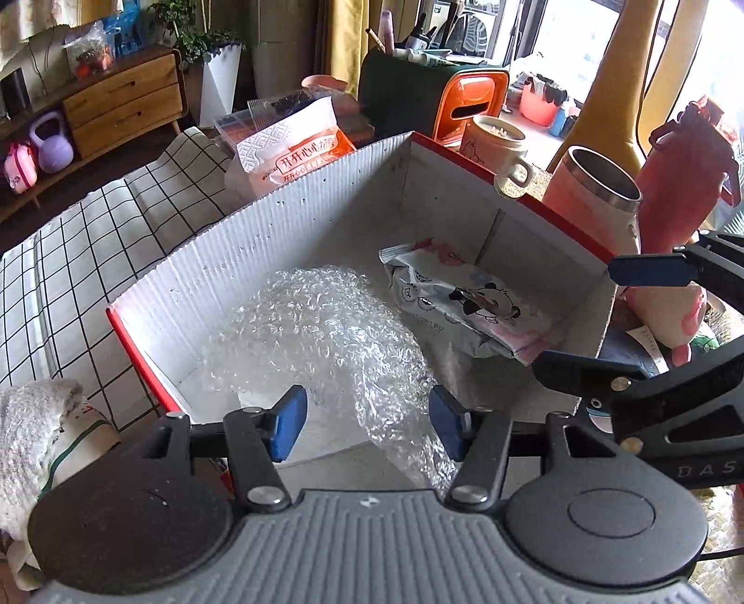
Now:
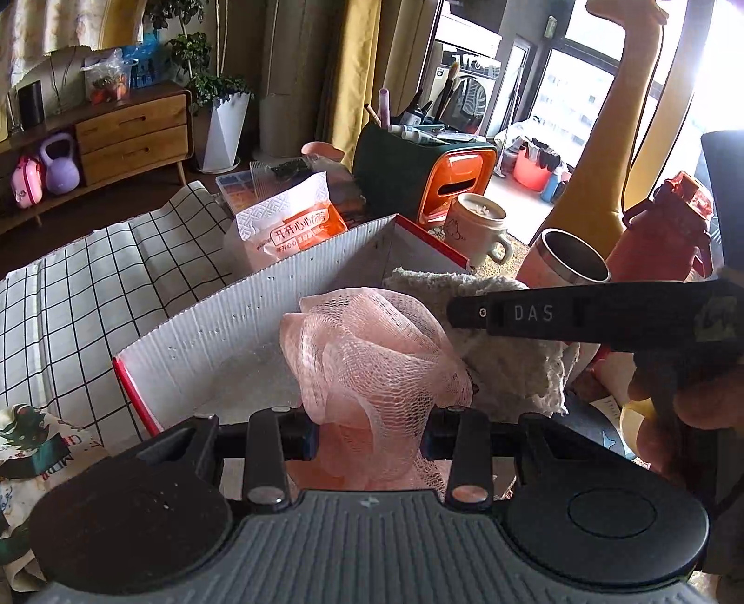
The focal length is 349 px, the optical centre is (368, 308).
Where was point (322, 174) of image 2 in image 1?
[327, 99]
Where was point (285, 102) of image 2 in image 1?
[279, 50]
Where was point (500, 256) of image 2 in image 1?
[522, 178]
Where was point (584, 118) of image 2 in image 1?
[587, 56]
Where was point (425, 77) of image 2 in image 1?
[422, 15]
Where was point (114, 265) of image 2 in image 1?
[112, 222]
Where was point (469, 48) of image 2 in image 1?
out of view
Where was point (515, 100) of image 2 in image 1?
[516, 36]
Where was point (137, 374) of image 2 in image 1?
[136, 325]
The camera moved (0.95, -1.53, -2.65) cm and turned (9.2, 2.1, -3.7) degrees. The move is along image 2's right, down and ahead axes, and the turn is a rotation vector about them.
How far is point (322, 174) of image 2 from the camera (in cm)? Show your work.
Match in image 1: (327, 99)
Lens distortion: too large to triangulate
Estimated depth: about 35.5 cm
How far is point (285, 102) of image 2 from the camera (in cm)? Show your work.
Match in image 1: (279, 50)
Lens distortion: too large to triangulate
Estimated depth: about 135.3 cm
